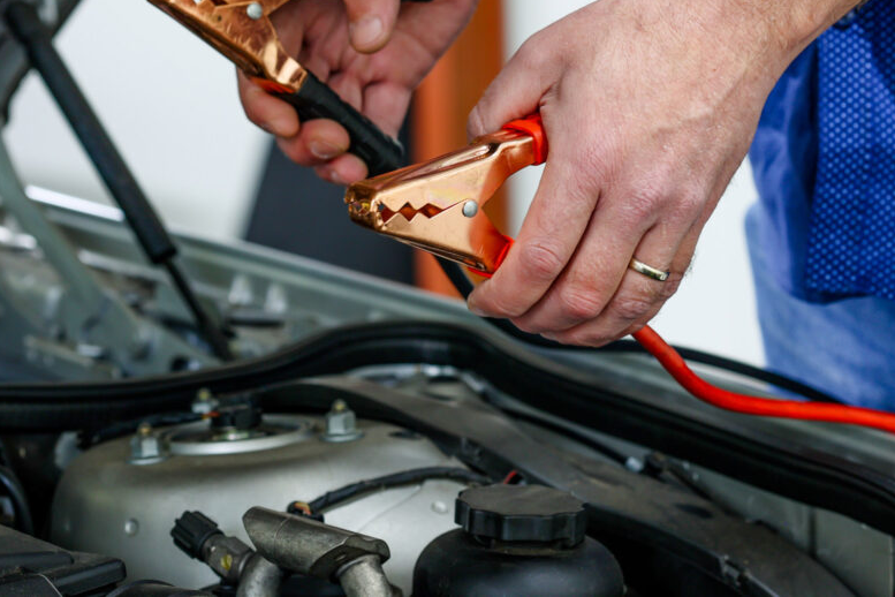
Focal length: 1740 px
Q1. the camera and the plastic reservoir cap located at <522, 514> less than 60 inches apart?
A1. Yes

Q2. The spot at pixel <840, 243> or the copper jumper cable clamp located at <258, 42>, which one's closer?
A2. The copper jumper cable clamp located at <258, 42>

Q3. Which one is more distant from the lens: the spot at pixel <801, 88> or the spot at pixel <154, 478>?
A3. The spot at pixel <801, 88>

